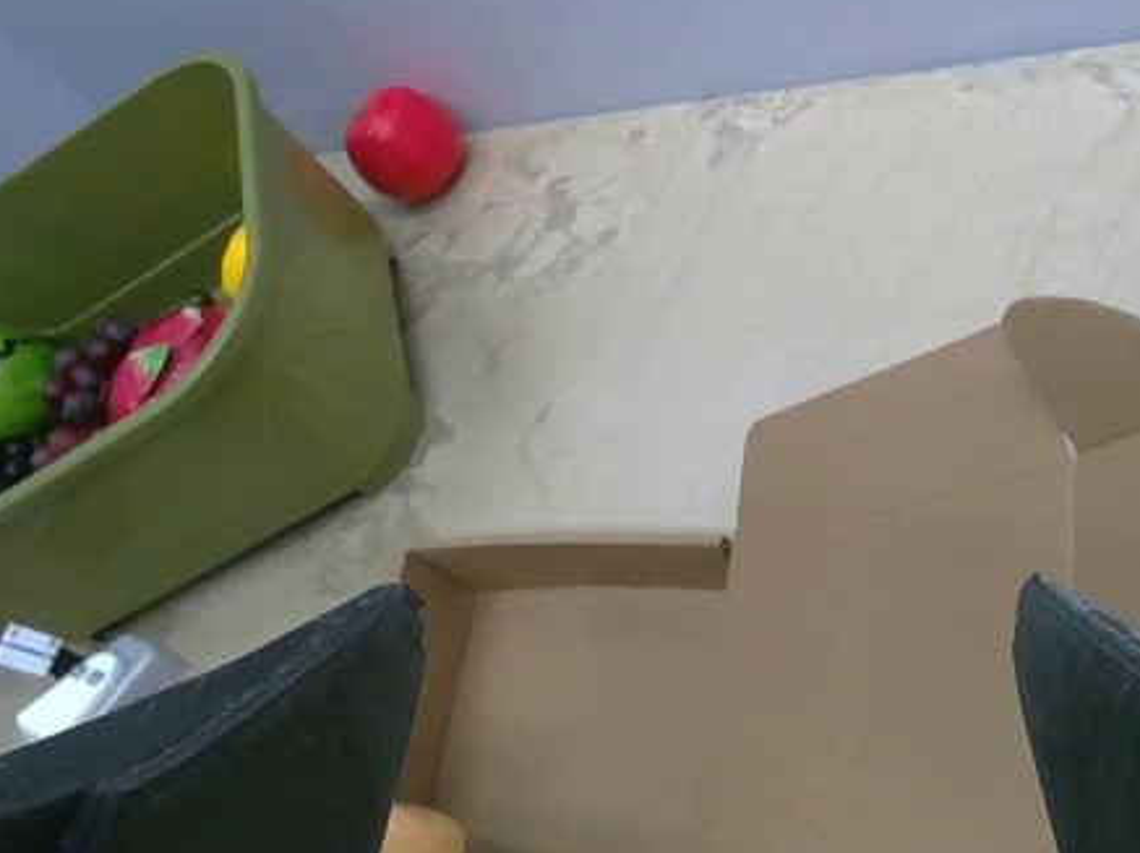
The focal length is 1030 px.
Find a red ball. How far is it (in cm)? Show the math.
Location: (403, 139)
Edges: (356, 112), (451, 176)
Apparent span = √((451 − 356)² + (176 − 112)²) = 115 px
Actual span ≈ 7.5 cm
Depth = focal length × actual span / apparent span = 1030 × 7.5 / 115 = 67.2 cm
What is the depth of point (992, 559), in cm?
34.4
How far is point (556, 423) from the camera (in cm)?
62.1
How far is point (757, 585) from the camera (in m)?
0.439
